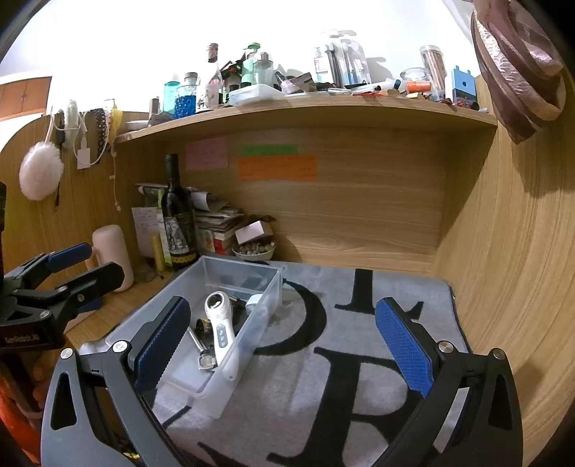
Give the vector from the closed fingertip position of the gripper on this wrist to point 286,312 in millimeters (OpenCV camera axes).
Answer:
(7, 95, 251)

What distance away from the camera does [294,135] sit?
0.491 metres

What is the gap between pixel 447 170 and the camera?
1.293ft

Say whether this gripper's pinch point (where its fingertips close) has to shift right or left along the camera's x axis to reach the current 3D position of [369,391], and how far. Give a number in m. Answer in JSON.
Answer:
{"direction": "right", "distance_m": 0.110}

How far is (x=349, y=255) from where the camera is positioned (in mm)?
552

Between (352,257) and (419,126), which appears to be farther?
(352,257)

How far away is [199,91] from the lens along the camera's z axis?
1.092 feet

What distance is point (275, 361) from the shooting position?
0.914ft

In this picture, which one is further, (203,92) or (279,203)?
(279,203)

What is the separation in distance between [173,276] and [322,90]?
0.467 metres

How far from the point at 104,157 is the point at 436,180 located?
2.639ft

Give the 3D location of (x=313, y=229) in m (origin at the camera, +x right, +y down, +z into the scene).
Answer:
(0.081, -0.024, 0.560)

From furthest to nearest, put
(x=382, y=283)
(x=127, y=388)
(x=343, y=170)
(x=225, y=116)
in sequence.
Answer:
(x=343, y=170)
(x=382, y=283)
(x=225, y=116)
(x=127, y=388)

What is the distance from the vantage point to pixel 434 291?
369 millimetres

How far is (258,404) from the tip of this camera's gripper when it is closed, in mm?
183

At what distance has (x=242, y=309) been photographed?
0.373m

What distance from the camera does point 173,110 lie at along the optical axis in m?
0.398

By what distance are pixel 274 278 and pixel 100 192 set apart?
470 millimetres

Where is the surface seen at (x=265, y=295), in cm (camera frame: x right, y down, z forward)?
(-2.4, 8.2, 31.3)

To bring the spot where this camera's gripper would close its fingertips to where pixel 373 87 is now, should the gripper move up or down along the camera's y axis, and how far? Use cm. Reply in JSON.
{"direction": "up", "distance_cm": 25.4}

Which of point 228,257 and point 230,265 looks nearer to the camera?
point 230,265

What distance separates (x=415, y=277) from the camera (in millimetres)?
425

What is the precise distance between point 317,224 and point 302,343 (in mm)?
316

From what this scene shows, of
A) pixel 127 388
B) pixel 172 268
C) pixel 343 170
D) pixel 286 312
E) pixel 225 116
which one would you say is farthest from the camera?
pixel 172 268

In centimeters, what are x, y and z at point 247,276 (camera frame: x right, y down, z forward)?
(-6.5, 7.0, 40.3)

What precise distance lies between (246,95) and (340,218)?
0.363 metres

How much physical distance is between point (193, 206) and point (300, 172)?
274 mm
